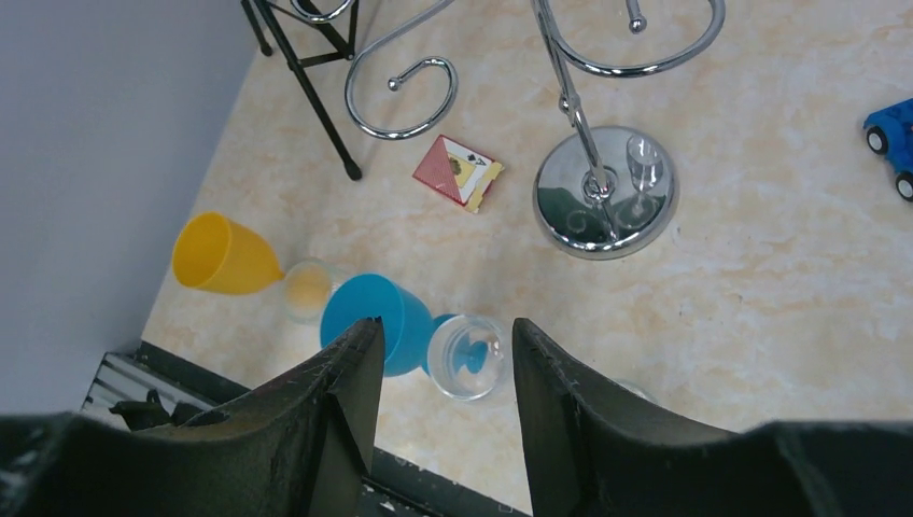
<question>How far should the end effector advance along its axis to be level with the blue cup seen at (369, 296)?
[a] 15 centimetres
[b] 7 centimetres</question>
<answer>a</answer>
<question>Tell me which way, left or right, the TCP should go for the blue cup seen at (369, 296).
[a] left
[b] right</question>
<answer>a</answer>
